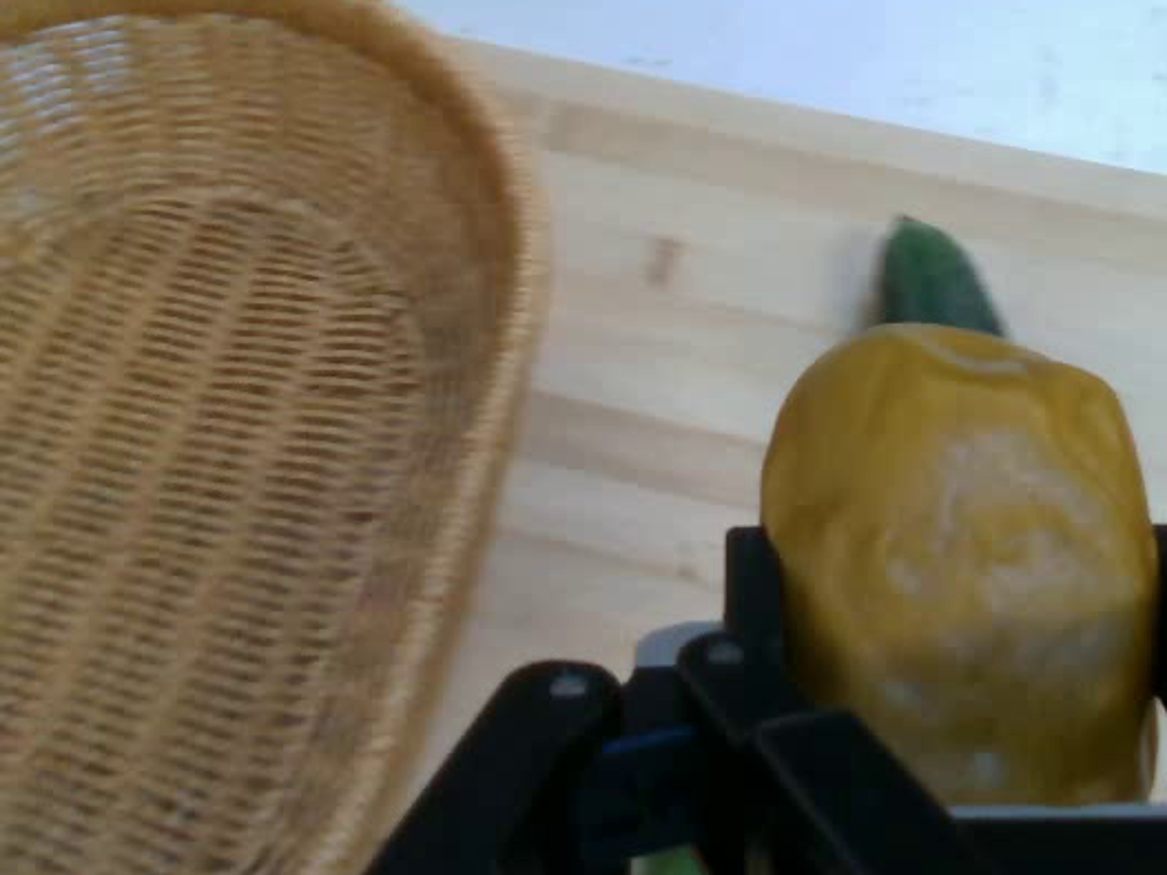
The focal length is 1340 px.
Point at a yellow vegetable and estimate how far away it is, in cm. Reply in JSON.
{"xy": [957, 519], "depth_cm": 16.0}
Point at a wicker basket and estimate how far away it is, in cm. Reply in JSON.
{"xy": [273, 224], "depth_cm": 45.9}
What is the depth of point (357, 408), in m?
0.423
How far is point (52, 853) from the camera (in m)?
0.357
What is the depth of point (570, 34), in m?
0.523
